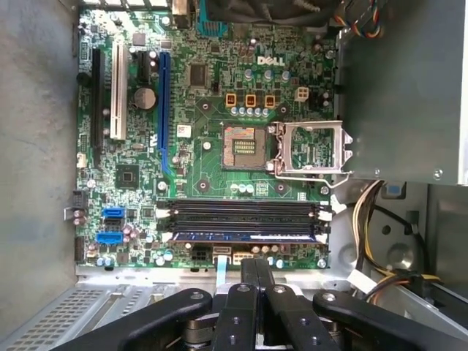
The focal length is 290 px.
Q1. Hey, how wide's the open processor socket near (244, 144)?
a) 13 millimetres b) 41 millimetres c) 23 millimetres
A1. b)

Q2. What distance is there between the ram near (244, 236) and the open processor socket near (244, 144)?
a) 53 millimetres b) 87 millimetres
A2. b)

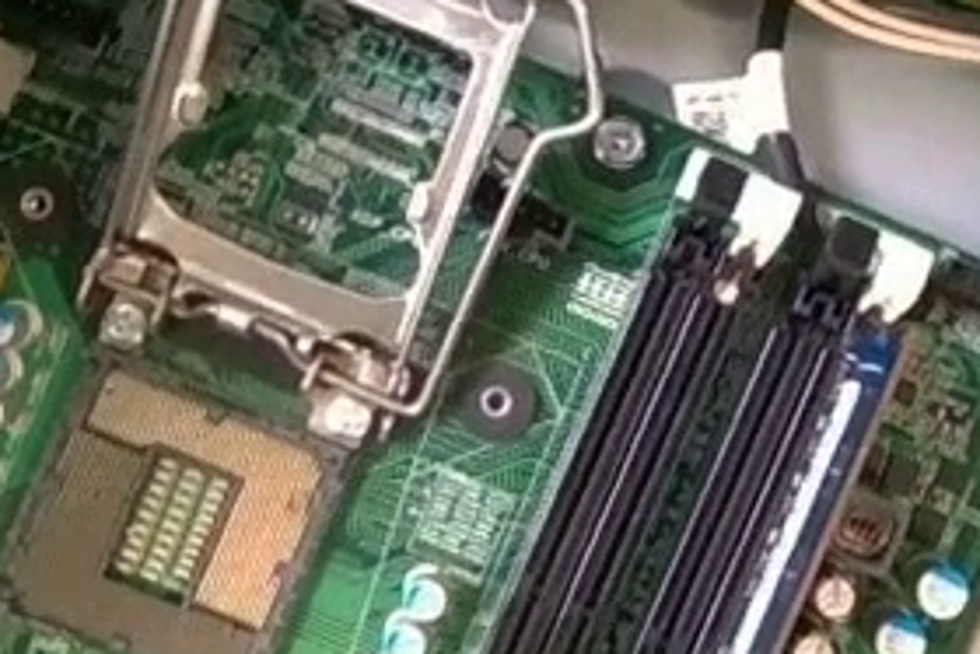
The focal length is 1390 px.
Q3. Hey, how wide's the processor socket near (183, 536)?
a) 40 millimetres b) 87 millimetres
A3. a)

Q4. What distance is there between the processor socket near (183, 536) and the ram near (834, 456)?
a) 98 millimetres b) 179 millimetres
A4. a)

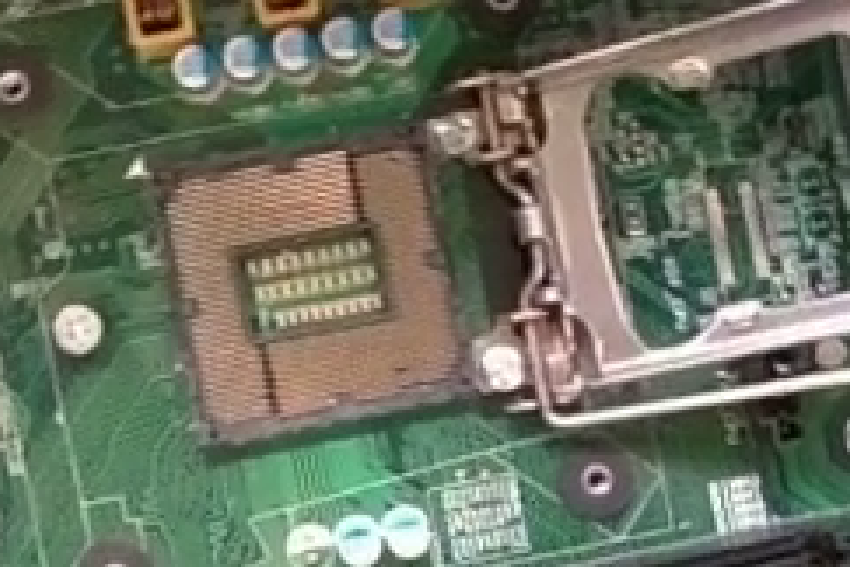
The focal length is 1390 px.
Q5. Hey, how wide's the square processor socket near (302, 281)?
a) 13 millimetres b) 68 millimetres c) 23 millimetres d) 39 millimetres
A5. d)

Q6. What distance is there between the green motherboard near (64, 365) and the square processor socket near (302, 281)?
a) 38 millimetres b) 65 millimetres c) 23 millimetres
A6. a)

